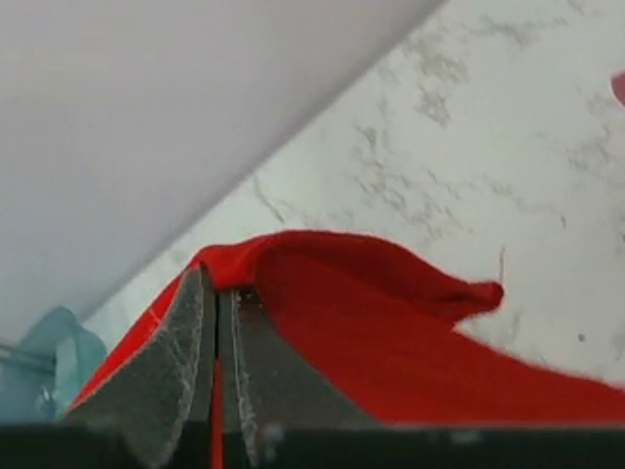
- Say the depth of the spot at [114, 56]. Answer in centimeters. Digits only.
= 76
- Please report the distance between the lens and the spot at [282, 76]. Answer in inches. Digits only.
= 33
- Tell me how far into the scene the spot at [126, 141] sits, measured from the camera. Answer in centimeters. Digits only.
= 86
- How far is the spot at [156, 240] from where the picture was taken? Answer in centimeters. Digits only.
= 102
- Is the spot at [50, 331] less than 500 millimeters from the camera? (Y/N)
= N
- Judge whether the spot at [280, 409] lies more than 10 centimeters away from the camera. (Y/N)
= N
